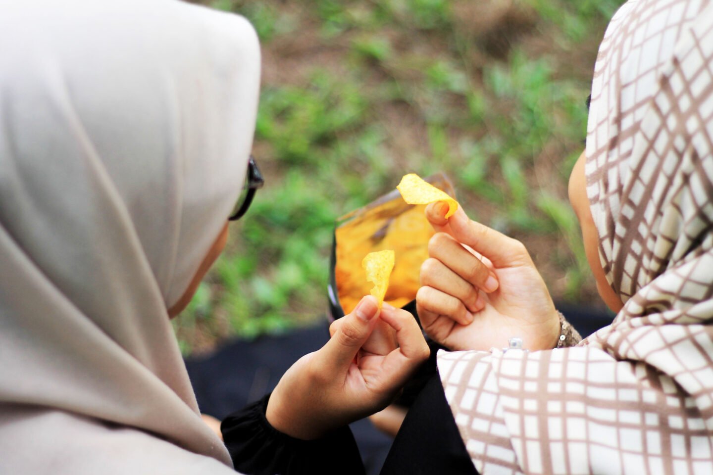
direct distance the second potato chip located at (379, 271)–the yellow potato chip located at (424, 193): 6 cm
